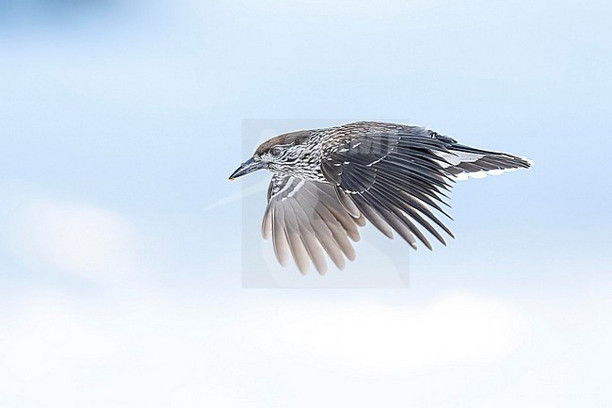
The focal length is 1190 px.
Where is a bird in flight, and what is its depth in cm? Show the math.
Pixel: (362, 187)
Edge pixels: (230, 178), (529, 161)
Size in pixels = √((529 - 230)² + (178 - 161)²) = 299 px
True size ≈ 33.0 cm
Depth = focal length × true size / size in pixels = 1190 × 33.0 / 299 = 131.3 cm
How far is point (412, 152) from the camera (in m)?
1.262
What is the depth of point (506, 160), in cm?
135.2
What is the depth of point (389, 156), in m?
1.260
